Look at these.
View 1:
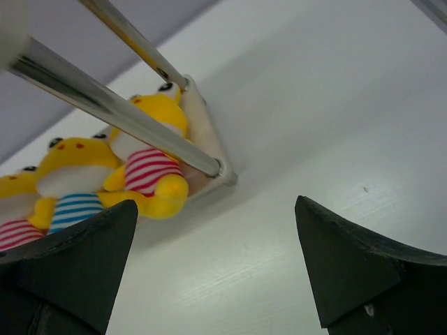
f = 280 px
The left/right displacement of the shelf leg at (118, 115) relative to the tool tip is 7.9 cm to the left.
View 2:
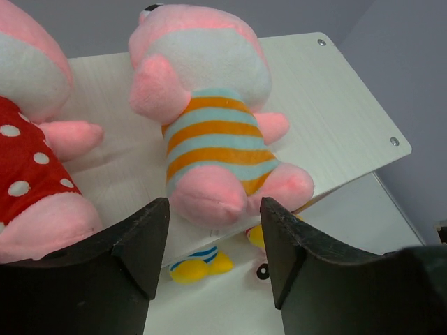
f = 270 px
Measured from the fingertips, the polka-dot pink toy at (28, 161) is 9.7 cm away.
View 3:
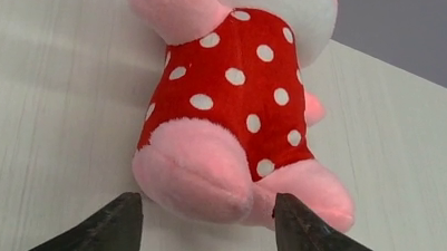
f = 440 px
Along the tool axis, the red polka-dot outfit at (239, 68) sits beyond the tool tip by 5.8 cm.
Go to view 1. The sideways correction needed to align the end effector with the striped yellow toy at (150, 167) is 8.6 cm to the left.
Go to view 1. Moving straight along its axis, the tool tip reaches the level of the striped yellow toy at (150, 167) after 14.0 cm.
